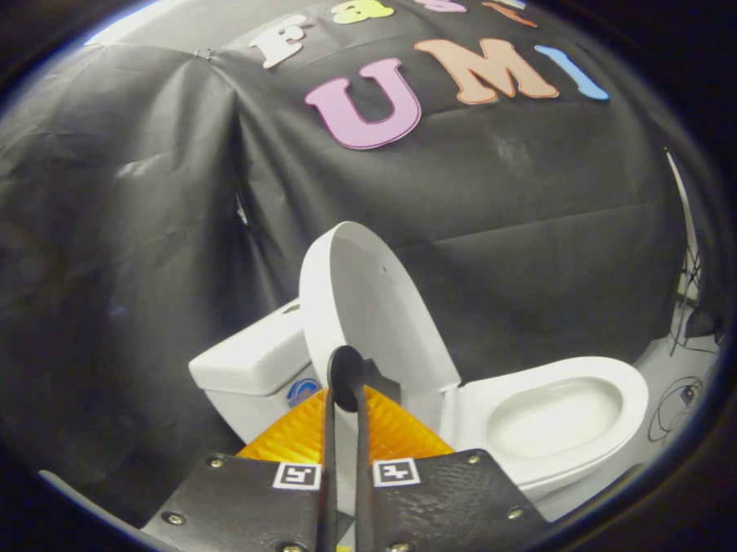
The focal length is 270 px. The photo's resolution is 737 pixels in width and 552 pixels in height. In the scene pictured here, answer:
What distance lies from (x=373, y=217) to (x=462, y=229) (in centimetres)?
24.0

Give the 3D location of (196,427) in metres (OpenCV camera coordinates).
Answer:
(-0.397, 0.408, 0.434)

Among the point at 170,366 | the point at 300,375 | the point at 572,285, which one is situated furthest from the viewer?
the point at 572,285

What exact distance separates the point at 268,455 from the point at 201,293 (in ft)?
1.84

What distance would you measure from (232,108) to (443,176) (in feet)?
2.24

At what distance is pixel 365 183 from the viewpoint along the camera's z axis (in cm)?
69.4

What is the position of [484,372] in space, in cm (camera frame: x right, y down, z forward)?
(36.8, 33.5, 73.0)

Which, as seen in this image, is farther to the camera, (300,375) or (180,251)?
(180,251)

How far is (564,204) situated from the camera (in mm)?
540

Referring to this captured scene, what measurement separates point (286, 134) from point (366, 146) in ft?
0.86

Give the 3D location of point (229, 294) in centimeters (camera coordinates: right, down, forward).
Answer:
(-32.9, 4.8, 57.5)

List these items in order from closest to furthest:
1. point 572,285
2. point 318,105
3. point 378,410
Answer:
1. point 378,410
2. point 572,285
3. point 318,105

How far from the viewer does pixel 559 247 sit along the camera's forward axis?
1.881ft

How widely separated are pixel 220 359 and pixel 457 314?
64.3 cm

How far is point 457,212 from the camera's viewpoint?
2.115 ft

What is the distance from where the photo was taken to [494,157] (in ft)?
1.88

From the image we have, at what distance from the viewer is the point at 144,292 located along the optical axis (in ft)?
1.43

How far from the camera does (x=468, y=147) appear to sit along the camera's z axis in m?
0.58

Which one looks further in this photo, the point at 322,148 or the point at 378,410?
the point at 322,148

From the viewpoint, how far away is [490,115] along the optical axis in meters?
0.53

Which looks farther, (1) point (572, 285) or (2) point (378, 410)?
(1) point (572, 285)

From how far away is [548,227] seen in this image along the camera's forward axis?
0.57 m

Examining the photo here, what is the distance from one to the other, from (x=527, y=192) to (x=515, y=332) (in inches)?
17.04
